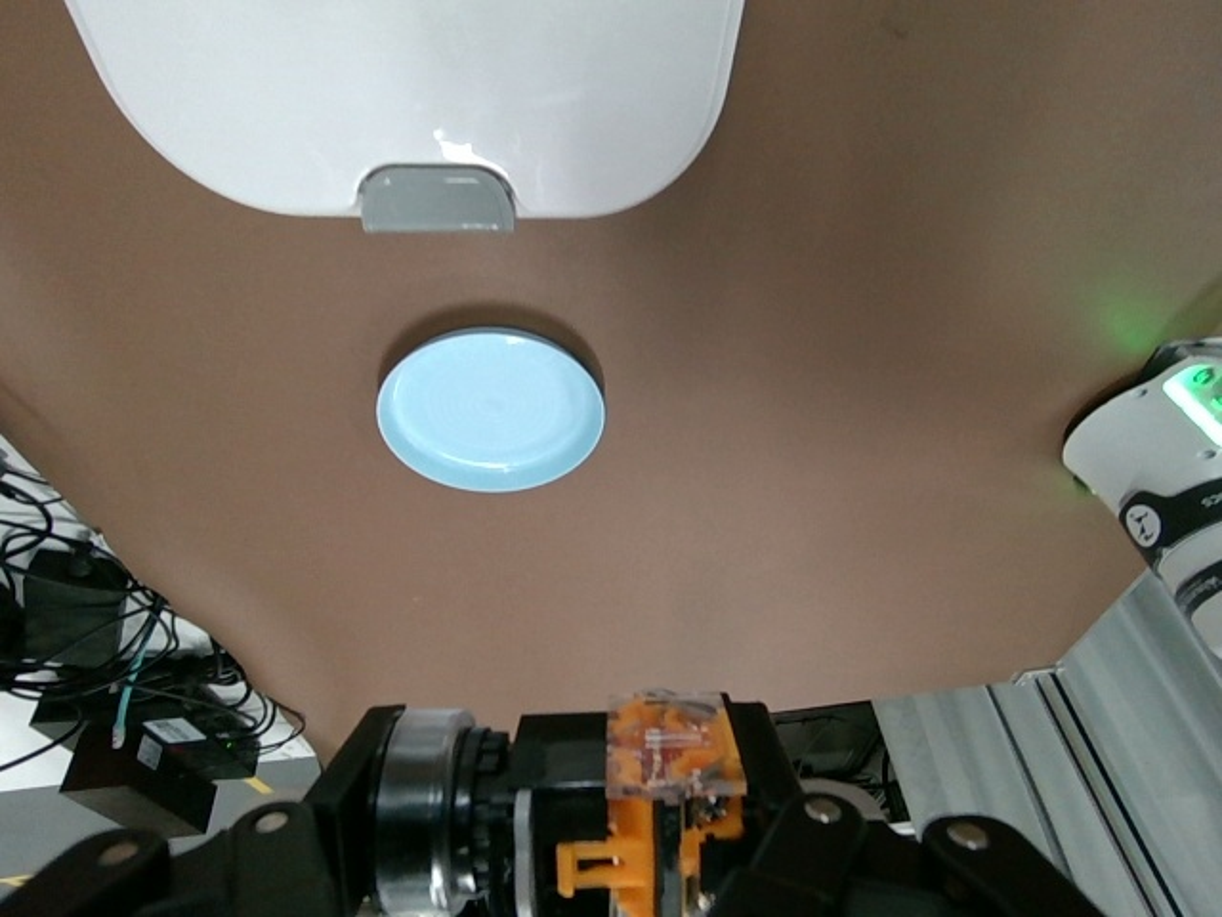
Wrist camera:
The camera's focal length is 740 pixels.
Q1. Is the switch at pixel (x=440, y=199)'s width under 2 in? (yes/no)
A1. yes

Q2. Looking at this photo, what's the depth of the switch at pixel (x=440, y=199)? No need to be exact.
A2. The camera is 12 in from the switch at pixel (x=440, y=199).

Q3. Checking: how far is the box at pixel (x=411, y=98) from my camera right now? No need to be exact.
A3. The camera is 11 in from the box at pixel (x=411, y=98).

